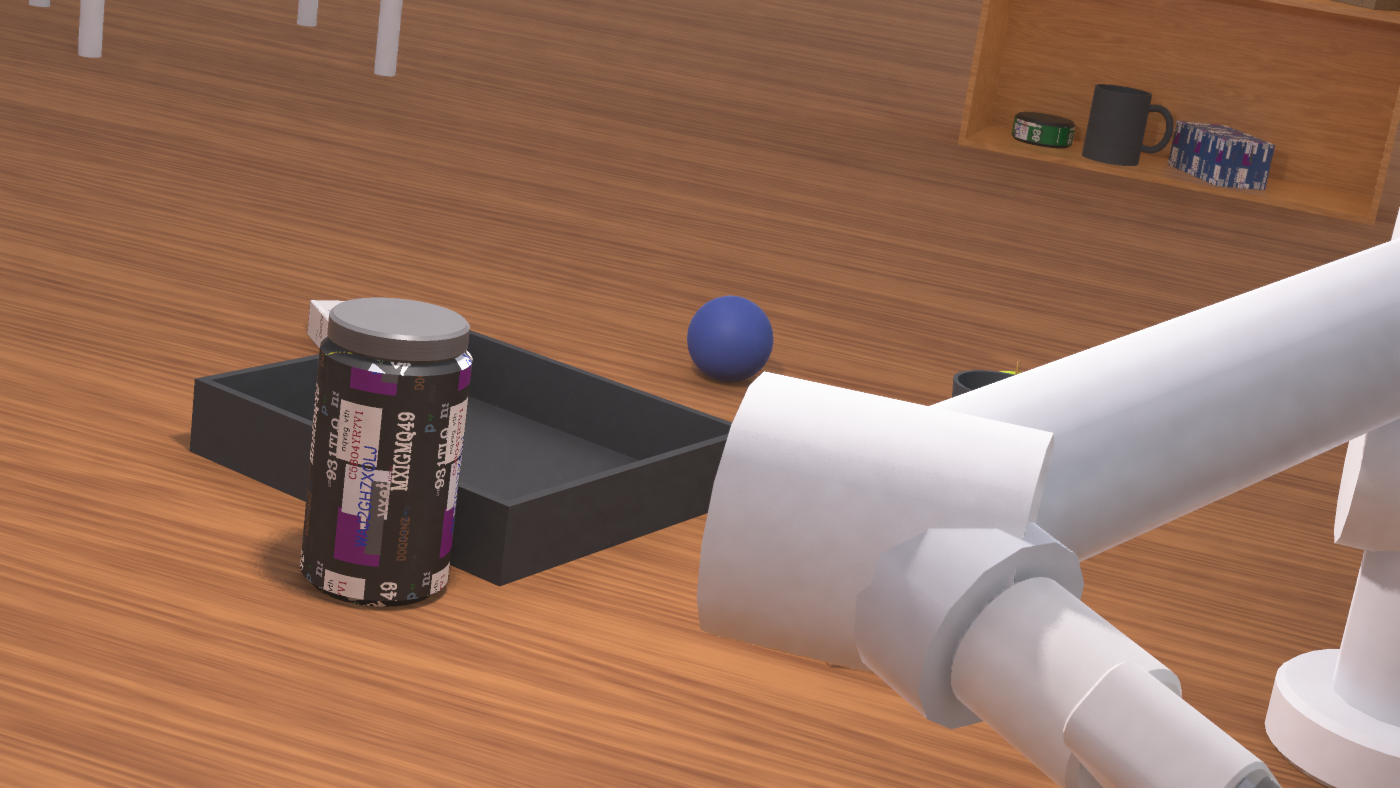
(1) Check which of point (960,27) and the tray at (503,454) is farther from the camera. Tell me briefly.
Solution: My answer is point (960,27).
(2) I need to know: is the ball at (730,339) over 370 cm from the camera? Return a boolean.
Solution: false
(3) For this image, determine the depth of point (705,441). (Unit: cm) Tell me briefly.
Solution: Close to 131.7 cm.
(4) Would you say point (1106,646) or the jar at (386,451) is farther from the camera? Tell me briefly.
Solution: The jar at (386,451) is more distant.
(5) Which one is more in the foreground, point (869,478) or point (530,564)? Tell me briefly.
Solution: Point (869,478) is closer.
(6) Which is nearer to the camera, would you say: point (1006,729) or point (1364,374)? Tell me briefly.
Solution: Point (1006,729), by the look of it.
(7) Please estimate how far point (960,27) lies from the tray at (503,454). (Unit: cm) Tell me briefly.
Solution: Roughly 309.3 cm in a straight line.
